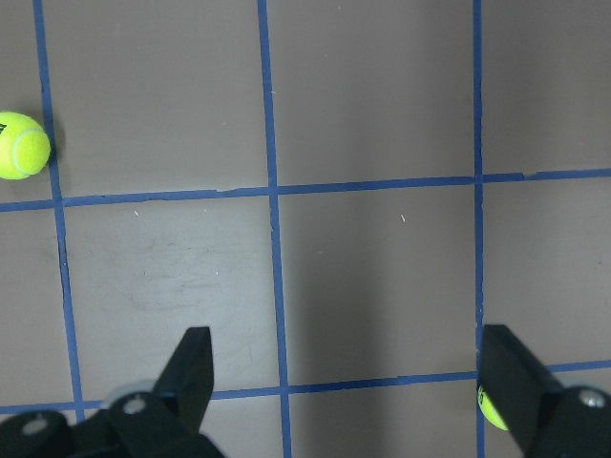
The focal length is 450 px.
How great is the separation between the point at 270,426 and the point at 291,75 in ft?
1.342

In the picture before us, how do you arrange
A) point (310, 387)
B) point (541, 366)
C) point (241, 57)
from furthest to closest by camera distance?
point (310, 387)
point (241, 57)
point (541, 366)

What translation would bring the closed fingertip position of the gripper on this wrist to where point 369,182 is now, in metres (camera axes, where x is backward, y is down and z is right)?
(-0.353, -0.090, 0.053)

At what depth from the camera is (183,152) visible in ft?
1.625

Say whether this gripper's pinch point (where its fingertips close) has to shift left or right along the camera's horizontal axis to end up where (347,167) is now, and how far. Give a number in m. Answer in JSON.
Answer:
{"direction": "right", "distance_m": 0.027}

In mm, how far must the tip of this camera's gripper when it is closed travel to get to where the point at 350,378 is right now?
403

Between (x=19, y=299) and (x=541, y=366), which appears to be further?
(x=19, y=299)

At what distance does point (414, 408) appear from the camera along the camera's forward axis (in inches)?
21.42

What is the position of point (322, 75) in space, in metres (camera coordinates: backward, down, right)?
(-0.497, -0.168, 0.010)

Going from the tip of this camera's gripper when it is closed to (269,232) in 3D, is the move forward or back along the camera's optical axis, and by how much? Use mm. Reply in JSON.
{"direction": "forward", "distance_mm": 352}

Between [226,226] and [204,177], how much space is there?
60mm

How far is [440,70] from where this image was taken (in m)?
0.505

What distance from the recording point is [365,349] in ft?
1.747

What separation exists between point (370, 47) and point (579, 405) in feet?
1.533

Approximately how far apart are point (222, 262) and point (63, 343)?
20.4 centimetres

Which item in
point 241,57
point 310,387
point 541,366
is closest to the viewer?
point 541,366

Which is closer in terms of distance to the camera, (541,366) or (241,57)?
(541,366)

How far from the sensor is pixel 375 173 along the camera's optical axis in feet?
1.679

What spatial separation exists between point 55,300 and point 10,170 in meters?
0.153

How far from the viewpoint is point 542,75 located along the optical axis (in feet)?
1.683

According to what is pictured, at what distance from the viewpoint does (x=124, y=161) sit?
49.2 centimetres

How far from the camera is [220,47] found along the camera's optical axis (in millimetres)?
487

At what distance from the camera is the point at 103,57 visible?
48.0cm

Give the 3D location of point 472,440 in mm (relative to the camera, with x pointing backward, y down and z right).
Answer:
(-553, 265, 197)

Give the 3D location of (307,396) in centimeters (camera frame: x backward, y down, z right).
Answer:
(-53.4, 20.3, -0.6)

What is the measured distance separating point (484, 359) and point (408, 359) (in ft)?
1.369
